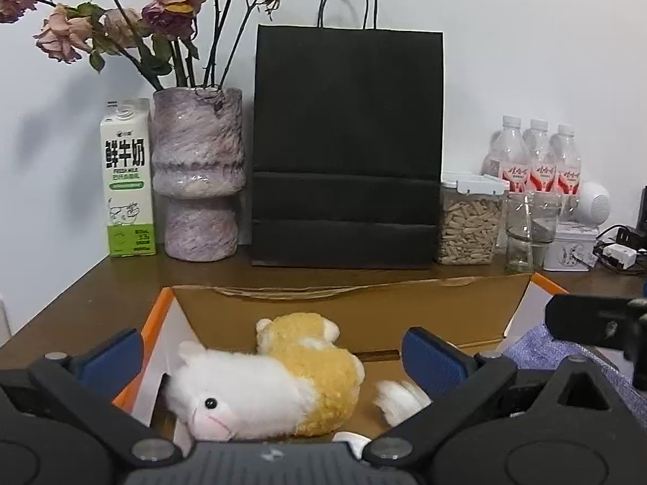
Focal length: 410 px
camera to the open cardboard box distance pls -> Around 31.9 centimetres
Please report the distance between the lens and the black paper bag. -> Around 51.7 centimetres
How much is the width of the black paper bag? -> Around 25.2 centimetres
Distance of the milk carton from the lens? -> Around 56.1 centimetres
